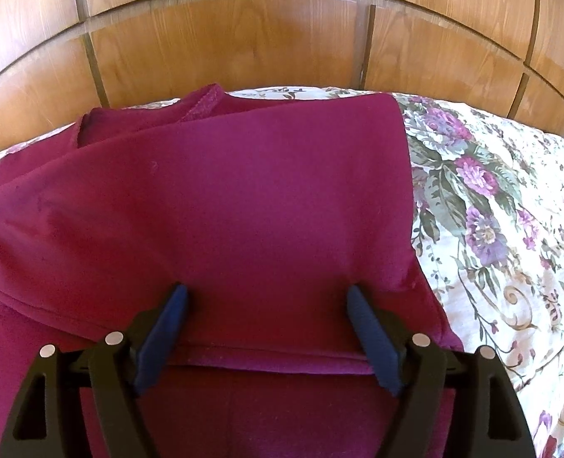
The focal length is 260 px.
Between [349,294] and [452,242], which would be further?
[452,242]

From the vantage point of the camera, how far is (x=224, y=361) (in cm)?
9.5

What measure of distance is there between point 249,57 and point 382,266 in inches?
12.15

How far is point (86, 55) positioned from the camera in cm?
22.4

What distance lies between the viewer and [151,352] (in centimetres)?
6.8

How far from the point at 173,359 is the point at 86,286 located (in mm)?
64

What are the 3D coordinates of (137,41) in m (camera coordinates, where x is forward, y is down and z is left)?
(0.234, -0.252, 0.189)

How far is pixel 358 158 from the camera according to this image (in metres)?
0.14

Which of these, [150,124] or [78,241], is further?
[150,124]

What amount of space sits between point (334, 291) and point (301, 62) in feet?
1.02

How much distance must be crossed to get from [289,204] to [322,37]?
0.28 metres

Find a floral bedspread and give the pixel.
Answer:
[496,215]

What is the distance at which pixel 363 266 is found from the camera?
0.12 metres

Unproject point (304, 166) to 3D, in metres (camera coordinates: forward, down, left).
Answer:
(0.135, -0.033, -0.012)

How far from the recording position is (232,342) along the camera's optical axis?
9.9cm

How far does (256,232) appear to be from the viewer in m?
0.13

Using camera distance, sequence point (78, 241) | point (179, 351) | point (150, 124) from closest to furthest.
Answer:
point (179, 351), point (78, 241), point (150, 124)

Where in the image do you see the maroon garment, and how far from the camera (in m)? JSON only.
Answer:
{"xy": [204, 203], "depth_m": 0.128}

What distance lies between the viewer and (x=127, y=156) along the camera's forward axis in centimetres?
13.3
